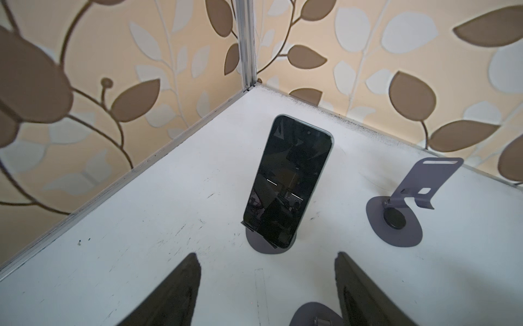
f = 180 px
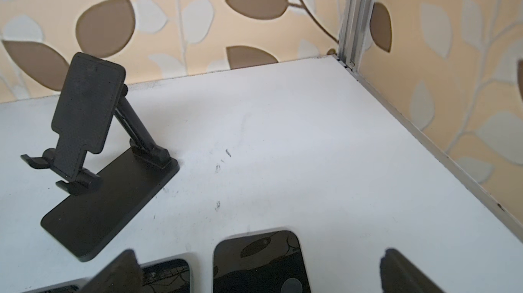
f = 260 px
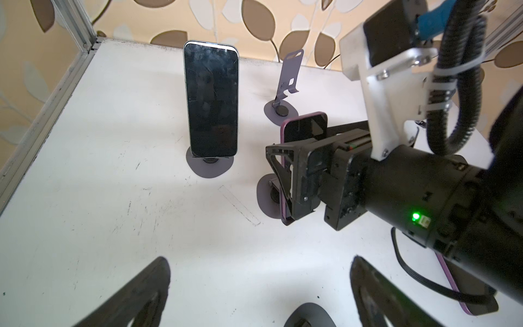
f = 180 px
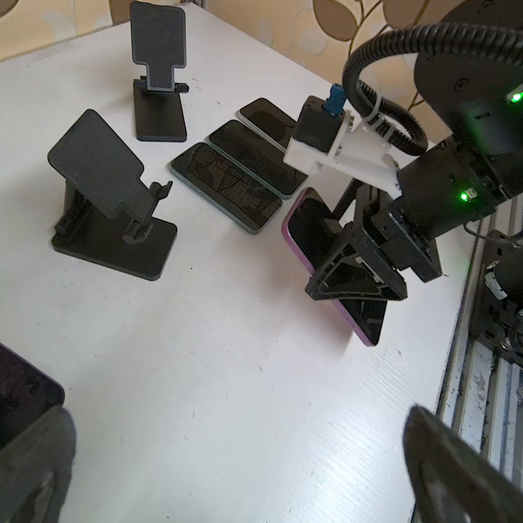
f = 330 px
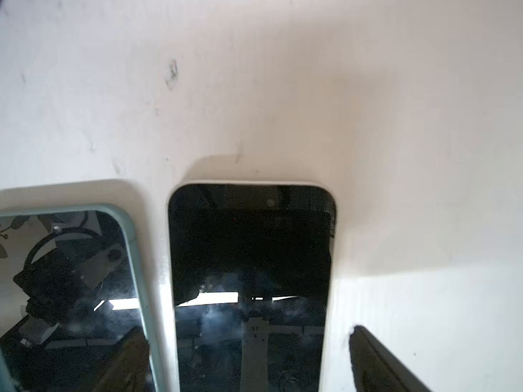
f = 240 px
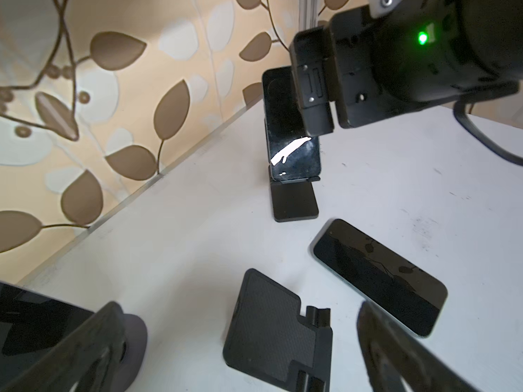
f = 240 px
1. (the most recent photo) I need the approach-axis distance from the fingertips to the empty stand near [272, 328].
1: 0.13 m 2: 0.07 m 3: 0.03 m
2
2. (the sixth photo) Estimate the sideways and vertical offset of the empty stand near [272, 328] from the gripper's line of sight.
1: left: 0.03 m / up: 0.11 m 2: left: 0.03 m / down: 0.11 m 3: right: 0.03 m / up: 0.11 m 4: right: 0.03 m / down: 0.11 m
4
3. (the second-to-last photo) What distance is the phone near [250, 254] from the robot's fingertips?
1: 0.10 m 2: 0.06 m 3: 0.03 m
3
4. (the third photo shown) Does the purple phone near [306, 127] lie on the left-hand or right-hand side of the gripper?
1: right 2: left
1
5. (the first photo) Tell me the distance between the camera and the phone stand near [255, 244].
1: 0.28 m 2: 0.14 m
1
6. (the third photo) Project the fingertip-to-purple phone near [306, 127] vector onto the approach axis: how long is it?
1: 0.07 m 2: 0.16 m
2
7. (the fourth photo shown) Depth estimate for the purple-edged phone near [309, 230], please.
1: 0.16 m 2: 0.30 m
2
